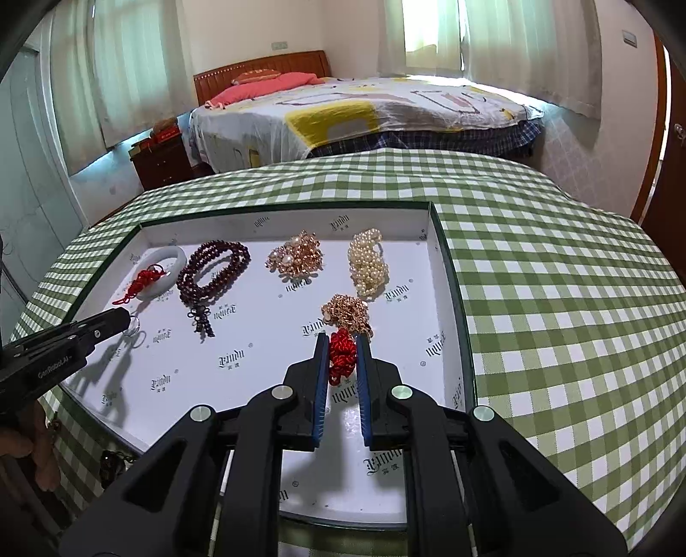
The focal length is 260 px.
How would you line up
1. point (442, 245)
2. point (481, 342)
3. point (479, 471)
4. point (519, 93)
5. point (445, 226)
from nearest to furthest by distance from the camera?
point (479, 471), point (481, 342), point (442, 245), point (445, 226), point (519, 93)

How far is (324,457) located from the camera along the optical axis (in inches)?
4.24

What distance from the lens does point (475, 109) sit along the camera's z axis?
0.772 metres

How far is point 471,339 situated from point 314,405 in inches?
4.67

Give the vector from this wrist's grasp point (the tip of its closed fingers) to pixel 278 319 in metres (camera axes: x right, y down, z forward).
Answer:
(-0.045, -0.007, 0.044)

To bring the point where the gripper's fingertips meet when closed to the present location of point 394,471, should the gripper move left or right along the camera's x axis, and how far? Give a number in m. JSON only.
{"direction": "right", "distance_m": 0.023}

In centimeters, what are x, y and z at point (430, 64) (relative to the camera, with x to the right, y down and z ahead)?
(57.3, -139.1, 125.0)

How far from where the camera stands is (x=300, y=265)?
7.75 inches

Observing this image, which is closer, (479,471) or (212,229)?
(479,471)

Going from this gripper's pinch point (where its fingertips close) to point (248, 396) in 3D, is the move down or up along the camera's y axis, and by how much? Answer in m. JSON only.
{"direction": "down", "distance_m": 0.033}

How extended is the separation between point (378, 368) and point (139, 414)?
166 mm

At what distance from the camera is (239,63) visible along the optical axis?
1.688 m

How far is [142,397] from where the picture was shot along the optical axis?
0.130 m

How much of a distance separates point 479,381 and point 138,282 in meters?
0.272

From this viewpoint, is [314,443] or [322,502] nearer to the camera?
[314,443]

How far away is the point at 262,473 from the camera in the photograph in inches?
1.69

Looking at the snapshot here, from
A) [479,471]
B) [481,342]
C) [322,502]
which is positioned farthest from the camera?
[481,342]

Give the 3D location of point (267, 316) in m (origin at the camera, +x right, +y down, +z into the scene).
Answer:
(-0.052, 0.027, 0.176)

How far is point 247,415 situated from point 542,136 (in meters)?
1.732

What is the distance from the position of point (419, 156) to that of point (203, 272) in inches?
14.67

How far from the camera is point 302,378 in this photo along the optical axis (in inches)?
3.27

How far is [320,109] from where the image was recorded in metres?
0.475

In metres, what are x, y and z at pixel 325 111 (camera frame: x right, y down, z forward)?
(-0.036, -0.346, 0.476)

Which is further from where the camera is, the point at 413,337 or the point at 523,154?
the point at 523,154

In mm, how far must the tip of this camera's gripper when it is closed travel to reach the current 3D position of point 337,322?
38

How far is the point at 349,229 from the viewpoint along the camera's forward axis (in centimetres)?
22.3

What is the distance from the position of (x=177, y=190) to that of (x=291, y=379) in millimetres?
465
